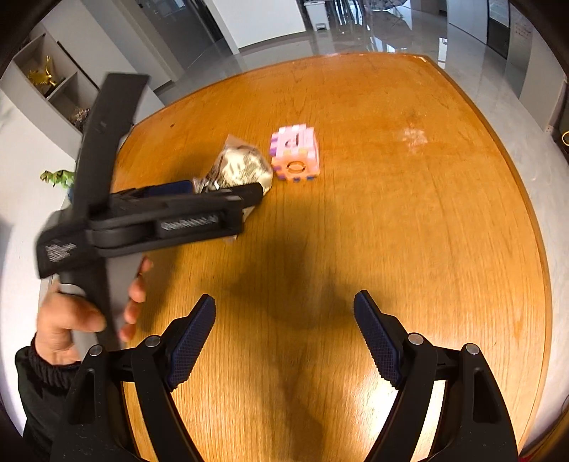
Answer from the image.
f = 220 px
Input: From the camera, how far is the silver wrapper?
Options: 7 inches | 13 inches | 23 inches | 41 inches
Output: 7 inches
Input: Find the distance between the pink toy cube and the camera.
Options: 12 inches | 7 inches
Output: 7 inches
